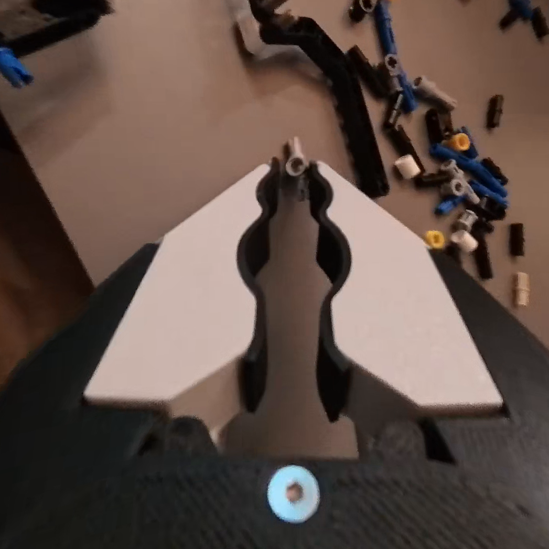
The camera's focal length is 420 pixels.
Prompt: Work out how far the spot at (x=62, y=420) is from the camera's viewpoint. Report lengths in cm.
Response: 6.7 centimetres.

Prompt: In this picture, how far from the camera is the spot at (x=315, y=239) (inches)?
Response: Depth: 6.3 inches.

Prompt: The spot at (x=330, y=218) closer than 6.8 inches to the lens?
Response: Yep.

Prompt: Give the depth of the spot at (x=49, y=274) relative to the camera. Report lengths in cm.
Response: Roughly 15.7 centimetres.

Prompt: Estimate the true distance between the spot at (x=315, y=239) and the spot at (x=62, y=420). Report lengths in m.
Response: ~0.110 metres

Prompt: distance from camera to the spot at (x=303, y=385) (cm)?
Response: That's 16.2 centimetres.

